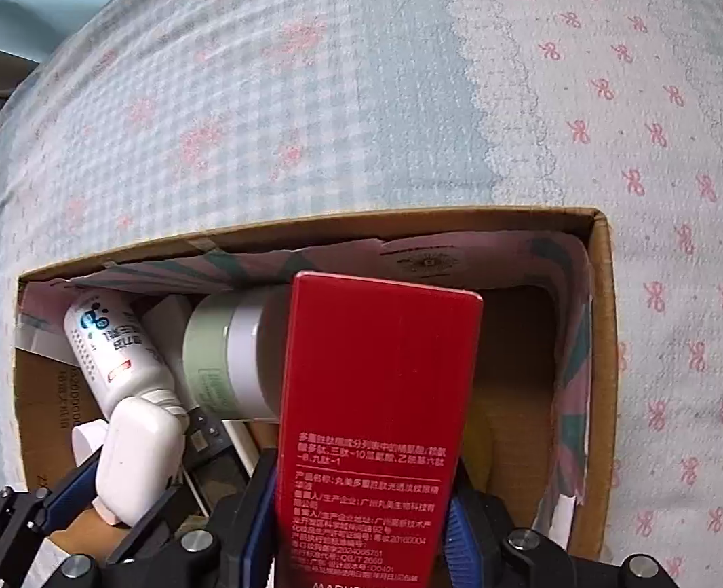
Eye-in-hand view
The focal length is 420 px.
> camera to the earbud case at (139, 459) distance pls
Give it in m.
roughly 0.150 meters
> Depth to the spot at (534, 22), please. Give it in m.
roughly 0.215 meters
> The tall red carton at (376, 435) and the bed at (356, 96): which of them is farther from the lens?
the bed
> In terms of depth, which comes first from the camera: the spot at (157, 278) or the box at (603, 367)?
the box at (603, 367)
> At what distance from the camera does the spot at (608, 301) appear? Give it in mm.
roughly 99 millimeters
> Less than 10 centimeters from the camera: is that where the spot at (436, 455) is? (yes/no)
yes
